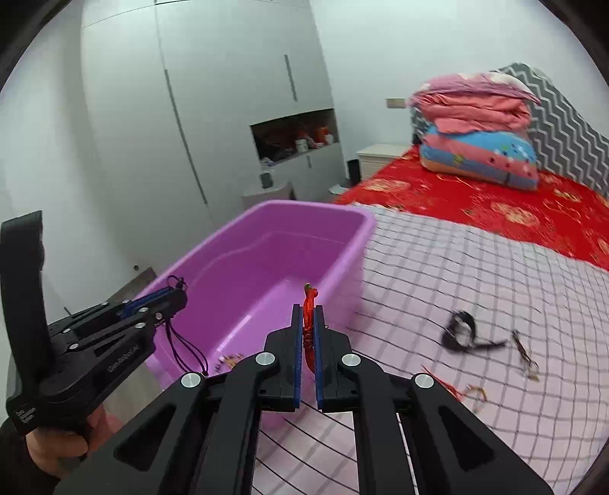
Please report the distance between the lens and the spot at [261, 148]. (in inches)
Approximately 72.2in.
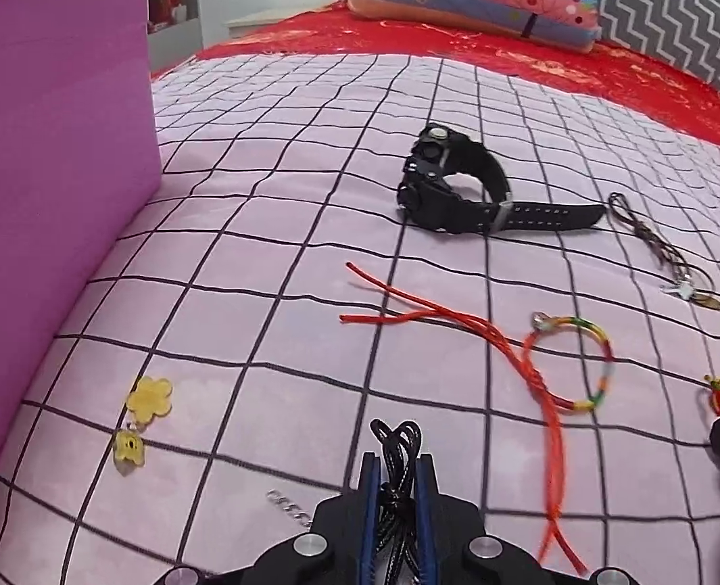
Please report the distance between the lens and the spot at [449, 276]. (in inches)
Approximately 7.8in.
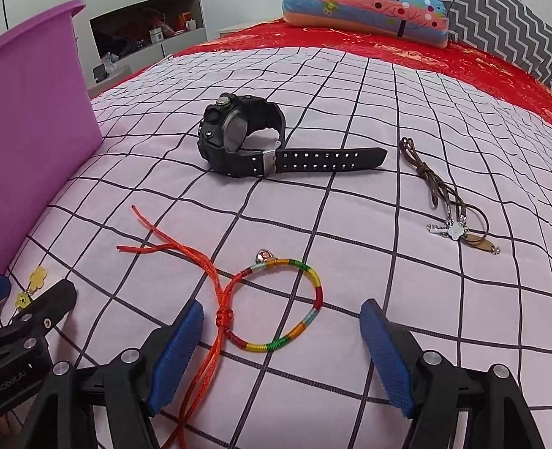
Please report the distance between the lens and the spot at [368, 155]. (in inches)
Approximately 6.8in.
